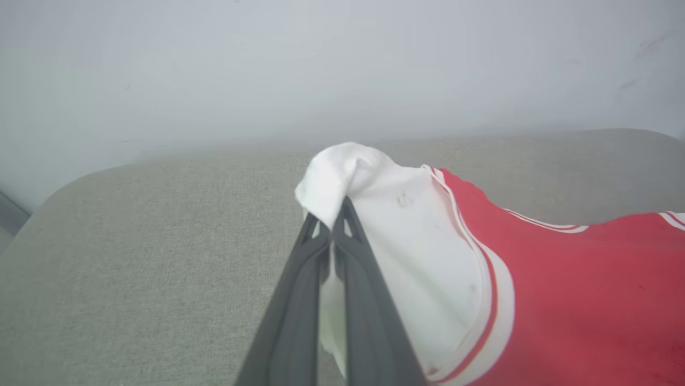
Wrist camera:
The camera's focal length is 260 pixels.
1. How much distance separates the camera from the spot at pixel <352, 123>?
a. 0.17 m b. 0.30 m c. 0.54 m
c
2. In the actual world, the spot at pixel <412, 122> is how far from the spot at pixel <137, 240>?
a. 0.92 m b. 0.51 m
b
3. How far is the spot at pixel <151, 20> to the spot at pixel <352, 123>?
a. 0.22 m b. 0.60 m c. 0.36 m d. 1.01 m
c
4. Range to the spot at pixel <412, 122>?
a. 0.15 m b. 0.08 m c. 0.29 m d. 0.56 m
d
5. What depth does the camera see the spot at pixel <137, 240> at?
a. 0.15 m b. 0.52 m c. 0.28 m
c
